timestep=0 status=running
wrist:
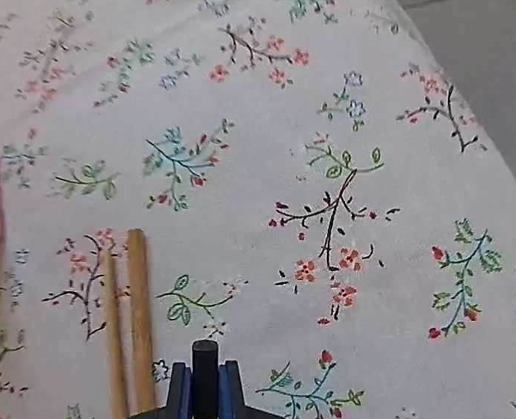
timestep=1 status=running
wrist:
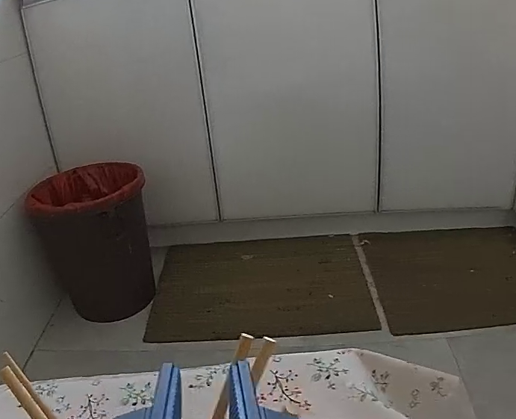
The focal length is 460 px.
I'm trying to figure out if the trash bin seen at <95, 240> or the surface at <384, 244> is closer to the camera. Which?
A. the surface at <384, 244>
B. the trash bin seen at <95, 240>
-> B
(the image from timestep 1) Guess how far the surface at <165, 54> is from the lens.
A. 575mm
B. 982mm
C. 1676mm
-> B
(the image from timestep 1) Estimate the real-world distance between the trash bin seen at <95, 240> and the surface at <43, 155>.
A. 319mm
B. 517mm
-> A
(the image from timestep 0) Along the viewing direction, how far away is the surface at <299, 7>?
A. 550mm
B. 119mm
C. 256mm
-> C
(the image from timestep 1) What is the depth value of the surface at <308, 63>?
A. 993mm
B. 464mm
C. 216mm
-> A
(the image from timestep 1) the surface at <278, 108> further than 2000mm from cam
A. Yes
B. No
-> B
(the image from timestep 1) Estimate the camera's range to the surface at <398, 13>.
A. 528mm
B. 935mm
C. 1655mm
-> B
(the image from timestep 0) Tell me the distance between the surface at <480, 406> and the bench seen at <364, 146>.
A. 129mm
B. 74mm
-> A
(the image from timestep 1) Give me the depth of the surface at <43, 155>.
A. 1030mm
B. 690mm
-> A
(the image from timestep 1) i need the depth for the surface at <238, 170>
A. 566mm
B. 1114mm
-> B
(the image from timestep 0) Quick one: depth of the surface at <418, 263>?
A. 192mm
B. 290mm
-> A
